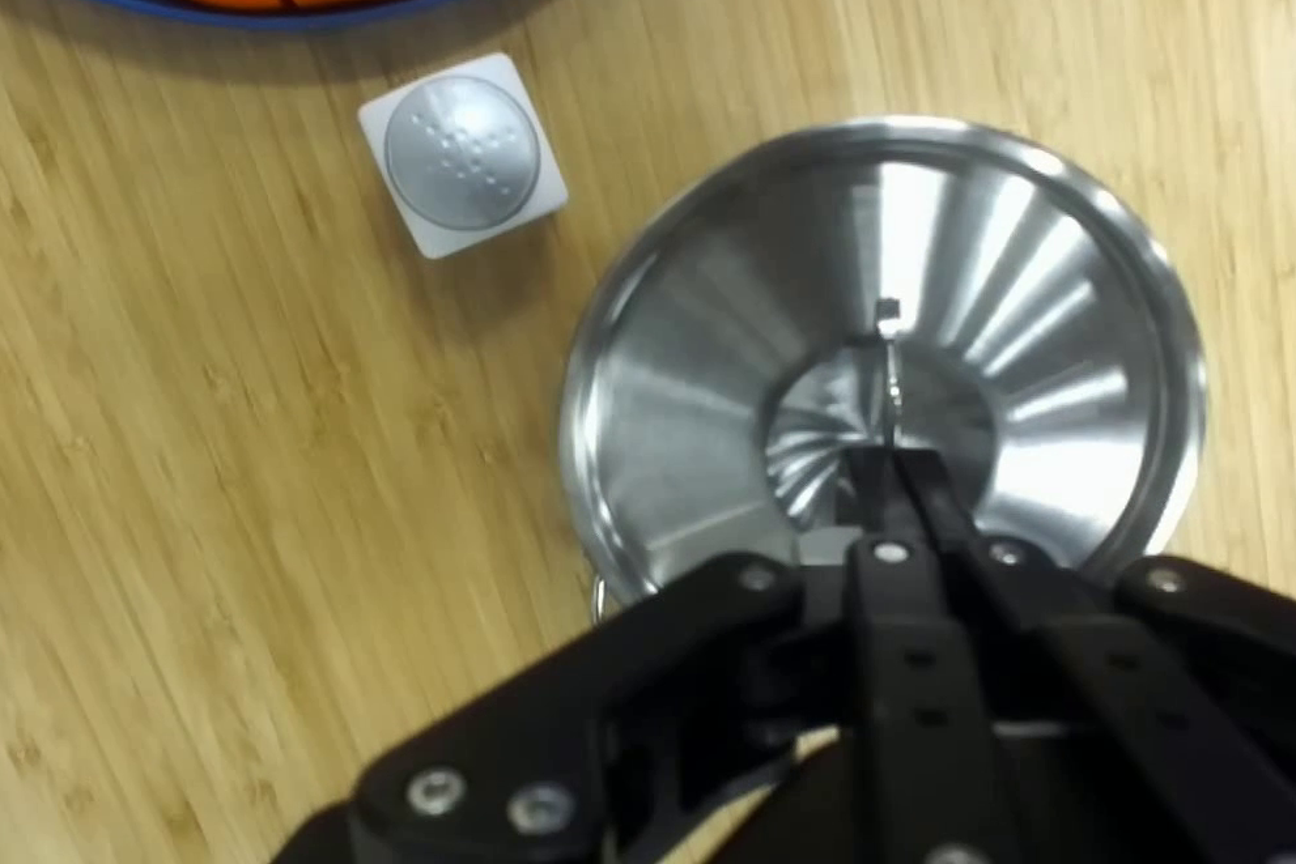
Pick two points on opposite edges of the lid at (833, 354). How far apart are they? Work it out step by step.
Physical span ≈ 11.5 cm
Opposite edges: (566, 373), (1197, 330)
Apparent span = sqrt((1197 - 566)^2 + (373 - 330)^2) = 632 px
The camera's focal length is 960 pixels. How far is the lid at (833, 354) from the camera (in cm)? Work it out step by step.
Depth = focal length * physical span / apparent span = 960 * 11.5 / 632 = 17.5 cm
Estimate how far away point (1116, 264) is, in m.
0.170
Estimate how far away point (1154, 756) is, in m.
0.083
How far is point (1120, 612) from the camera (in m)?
0.116
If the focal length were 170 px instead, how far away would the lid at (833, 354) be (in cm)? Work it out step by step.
Depth = focal length * physical span / apparent span = 170 * 11.5 / 632 = 3.1 cm
